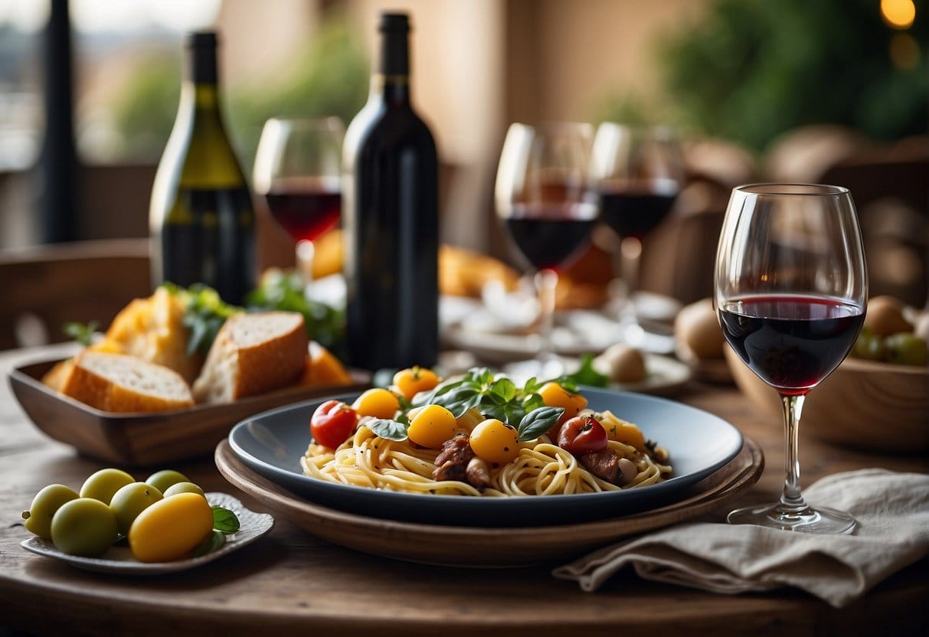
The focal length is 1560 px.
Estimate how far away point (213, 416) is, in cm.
110.2
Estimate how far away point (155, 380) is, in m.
1.127
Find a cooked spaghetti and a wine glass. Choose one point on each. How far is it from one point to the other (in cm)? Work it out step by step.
Cooked spaghetti: pixel (504, 476), depth ≈ 93.3 cm
Wine glass: pixel (793, 312), depth ≈ 94.3 cm
Difference across the image ≈ 20.0 cm
Depth difference = 94.3 - 93.3 = 1.0 cm
Total distance = sqrt(difference across the image^2 + depth difference^2) = sqrt(20.0^2 + 1.0^2) = 20.0 cm
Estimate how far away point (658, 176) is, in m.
1.494
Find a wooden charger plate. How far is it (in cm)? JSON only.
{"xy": [486, 537], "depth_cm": 86.7}
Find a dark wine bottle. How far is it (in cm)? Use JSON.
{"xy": [392, 219], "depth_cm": 130.6}
